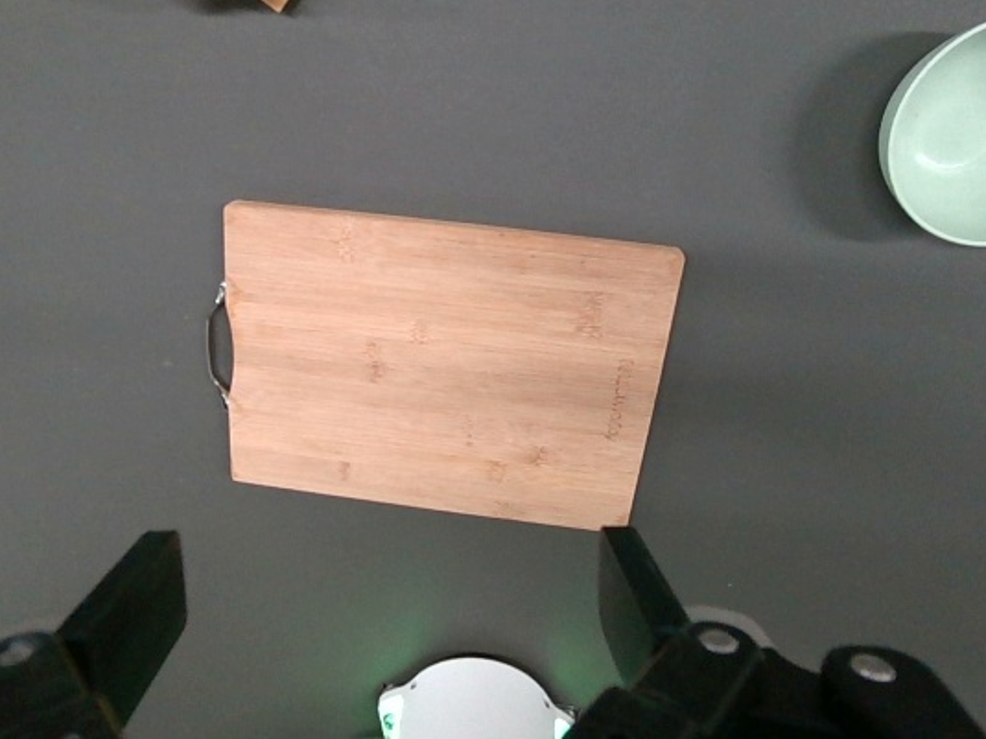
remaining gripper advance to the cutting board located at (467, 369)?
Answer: The axial distance from the jaws to the cutting board located at (467, 369) is 14.8 inches.
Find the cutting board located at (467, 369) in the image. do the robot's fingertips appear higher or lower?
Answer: The robot's fingertips are lower in the image.
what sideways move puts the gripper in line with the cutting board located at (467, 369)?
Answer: The off-center distance of the cutting board located at (467, 369) from the gripper centerline is 1.2 inches right.
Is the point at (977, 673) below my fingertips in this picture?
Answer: Yes.
